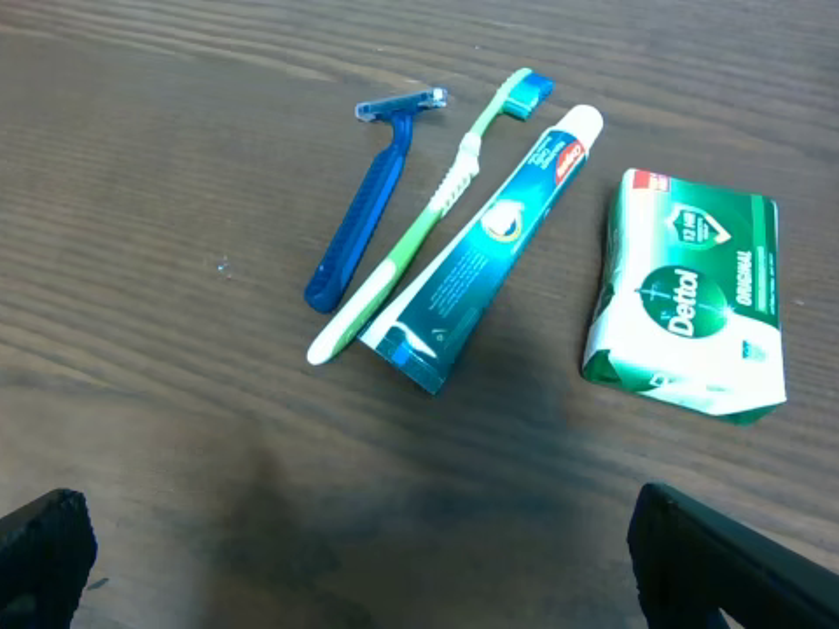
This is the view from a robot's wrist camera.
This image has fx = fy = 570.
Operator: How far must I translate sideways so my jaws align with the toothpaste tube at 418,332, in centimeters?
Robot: Right 2.6 centimeters
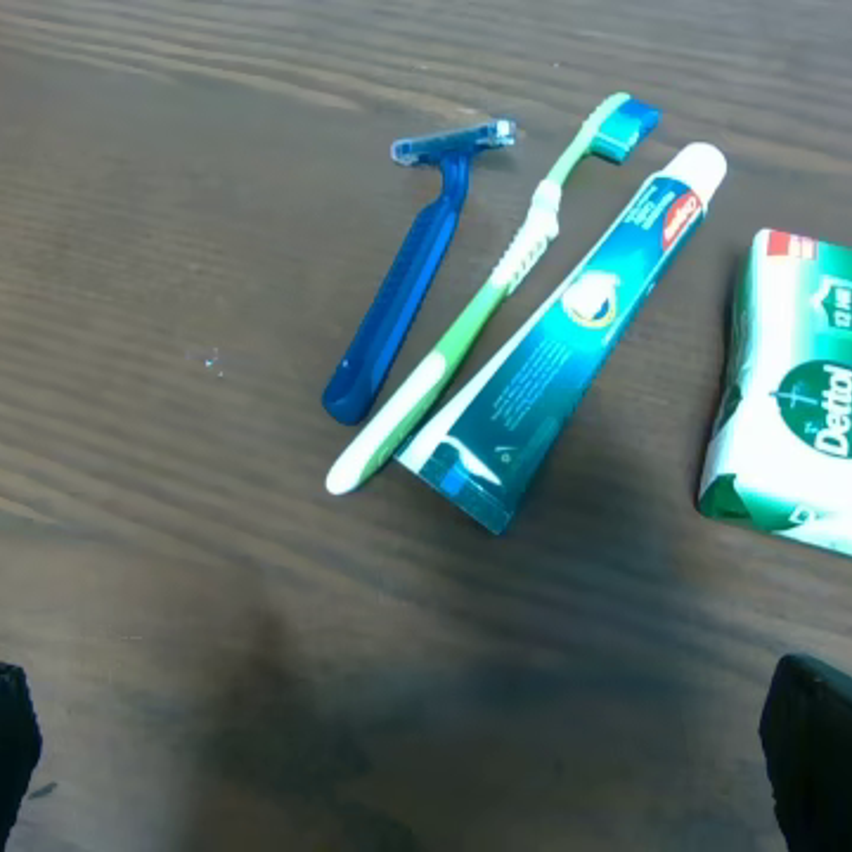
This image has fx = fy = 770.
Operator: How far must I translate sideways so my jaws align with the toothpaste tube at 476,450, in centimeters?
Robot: Right 2.6 centimeters
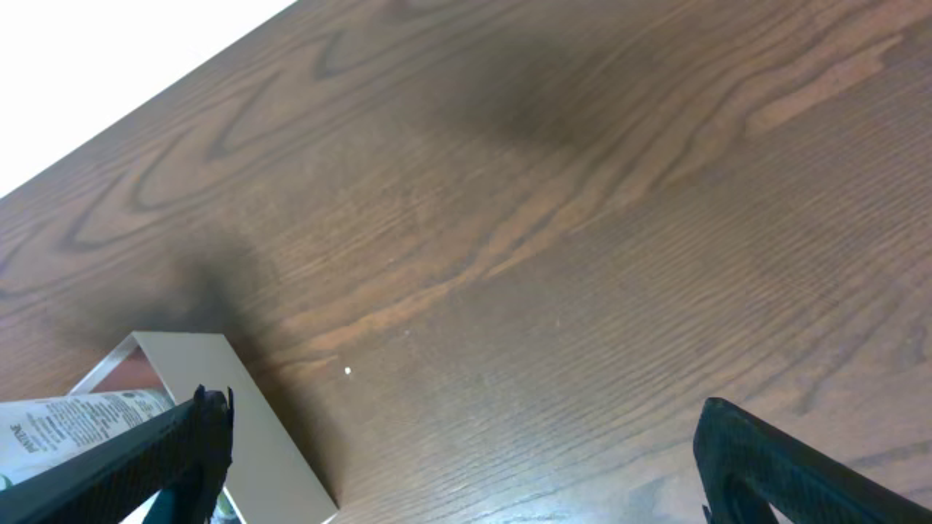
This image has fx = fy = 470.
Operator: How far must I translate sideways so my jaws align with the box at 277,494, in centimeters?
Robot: Left 13.4 centimeters
